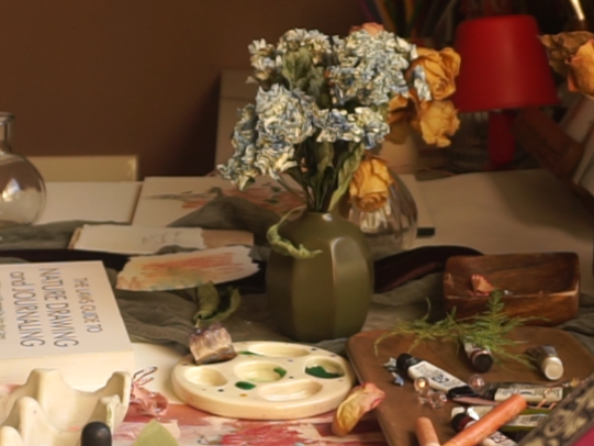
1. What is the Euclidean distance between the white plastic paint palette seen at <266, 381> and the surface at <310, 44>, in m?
0.205 m
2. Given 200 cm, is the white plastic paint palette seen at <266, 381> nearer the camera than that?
yes
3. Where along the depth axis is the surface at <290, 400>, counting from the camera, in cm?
99.5 cm
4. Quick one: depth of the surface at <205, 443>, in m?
0.966 m
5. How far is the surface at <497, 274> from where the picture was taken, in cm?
113.1 cm
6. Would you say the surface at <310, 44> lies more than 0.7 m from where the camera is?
yes
